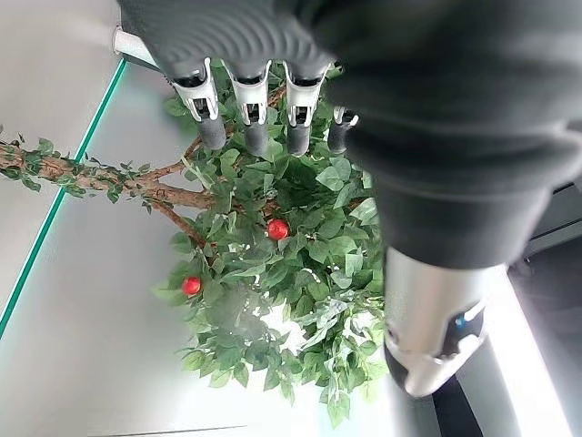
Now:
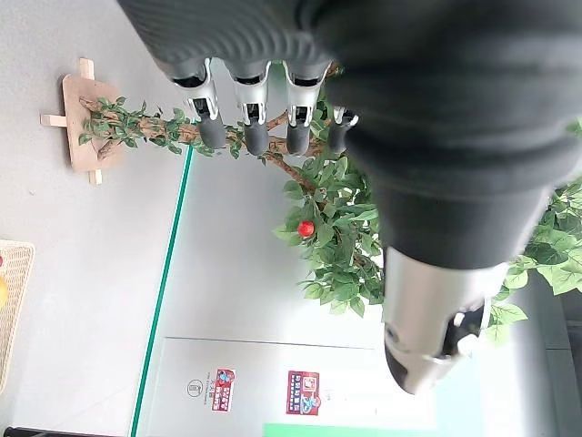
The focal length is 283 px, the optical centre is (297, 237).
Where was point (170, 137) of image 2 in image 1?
[27, 170]
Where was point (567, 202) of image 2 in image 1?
hidden
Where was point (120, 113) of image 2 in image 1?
out of view
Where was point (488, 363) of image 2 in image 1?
[371, 425]
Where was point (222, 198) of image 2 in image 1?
[94, 249]
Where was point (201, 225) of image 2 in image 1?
[57, 280]
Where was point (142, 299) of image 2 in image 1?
out of view
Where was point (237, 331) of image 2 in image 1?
[88, 422]
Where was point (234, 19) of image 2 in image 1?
on the gripper
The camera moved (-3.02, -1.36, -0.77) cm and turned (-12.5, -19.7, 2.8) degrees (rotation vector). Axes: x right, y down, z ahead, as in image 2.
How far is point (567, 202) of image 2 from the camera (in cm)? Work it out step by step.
In image 1: hidden, so can't triangulate
Depth ≈ 56.1 cm
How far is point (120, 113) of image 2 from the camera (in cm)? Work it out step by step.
In image 1: out of view, so can't triangulate
Depth ≈ 73.2 cm
